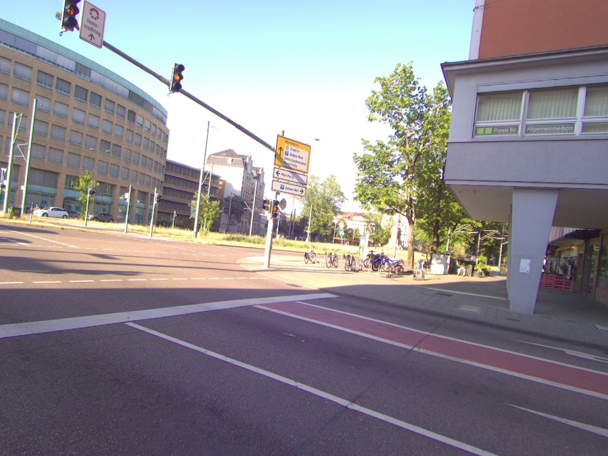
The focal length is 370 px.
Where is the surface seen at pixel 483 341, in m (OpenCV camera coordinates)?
(3.82, 2.35, 8.16)

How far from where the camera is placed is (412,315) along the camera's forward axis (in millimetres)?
10489

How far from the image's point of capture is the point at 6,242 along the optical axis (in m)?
12.4

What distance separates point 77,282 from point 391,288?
11520 millimetres

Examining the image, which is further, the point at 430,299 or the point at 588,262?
the point at 588,262

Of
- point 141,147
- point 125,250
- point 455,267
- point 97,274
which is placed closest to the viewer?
point 97,274

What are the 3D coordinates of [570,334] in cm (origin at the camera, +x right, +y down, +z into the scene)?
(688, 267, 998)

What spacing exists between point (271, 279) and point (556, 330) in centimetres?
887

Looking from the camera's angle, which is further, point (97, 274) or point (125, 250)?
point (125, 250)

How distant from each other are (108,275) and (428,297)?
1048cm

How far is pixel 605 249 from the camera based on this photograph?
22.0m

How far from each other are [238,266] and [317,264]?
8.52m

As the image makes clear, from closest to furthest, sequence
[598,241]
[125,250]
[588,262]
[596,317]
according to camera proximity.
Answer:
1. [596,317]
2. [125,250]
3. [598,241]
4. [588,262]

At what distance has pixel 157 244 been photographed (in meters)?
21.8

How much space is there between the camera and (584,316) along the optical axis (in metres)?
13.6

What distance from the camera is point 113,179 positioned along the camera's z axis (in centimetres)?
6753

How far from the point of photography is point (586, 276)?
2587cm

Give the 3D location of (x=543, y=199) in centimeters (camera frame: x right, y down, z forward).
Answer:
(783, -89, 1275)

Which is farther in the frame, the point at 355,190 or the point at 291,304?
the point at 355,190

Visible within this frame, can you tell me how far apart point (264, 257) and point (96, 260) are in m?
14.1

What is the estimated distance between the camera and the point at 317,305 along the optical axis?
955 cm

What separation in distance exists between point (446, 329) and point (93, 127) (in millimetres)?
69525

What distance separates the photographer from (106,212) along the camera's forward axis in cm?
6759
